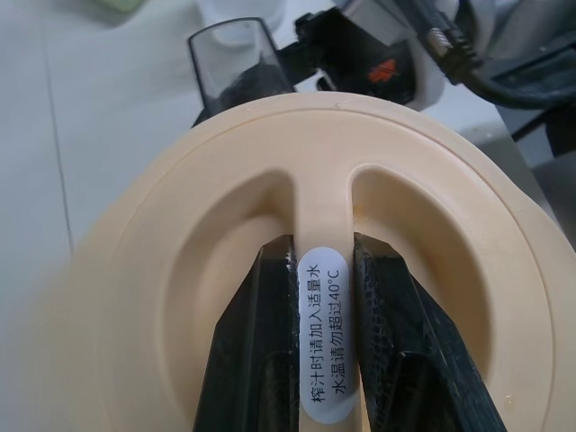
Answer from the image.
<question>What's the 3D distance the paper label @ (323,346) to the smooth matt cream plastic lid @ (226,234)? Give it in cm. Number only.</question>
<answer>4.8</answer>
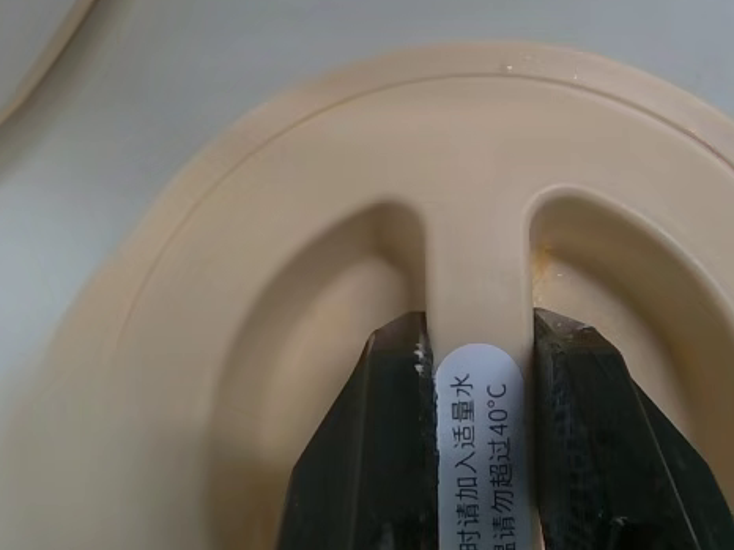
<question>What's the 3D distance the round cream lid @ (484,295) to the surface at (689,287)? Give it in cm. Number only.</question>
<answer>3.4</answer>
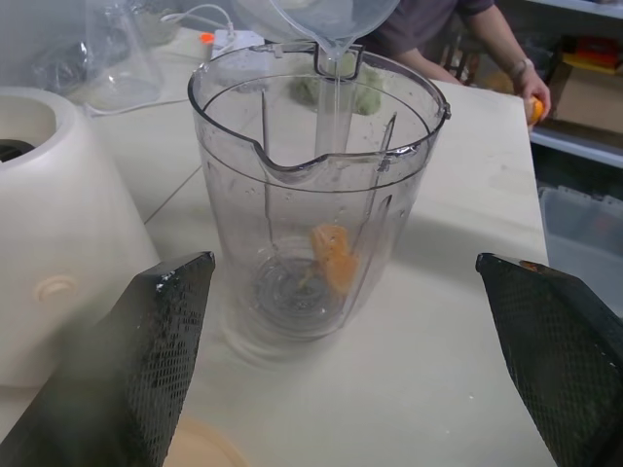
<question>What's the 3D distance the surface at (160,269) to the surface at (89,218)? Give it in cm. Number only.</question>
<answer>16.6</answer>
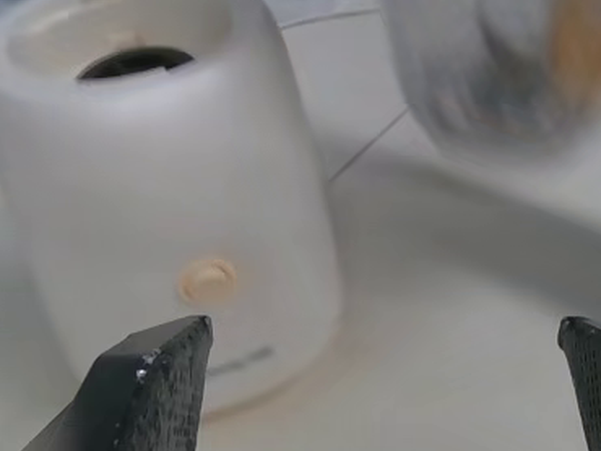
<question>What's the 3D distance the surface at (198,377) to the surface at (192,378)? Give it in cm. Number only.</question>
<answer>0.5</answer>
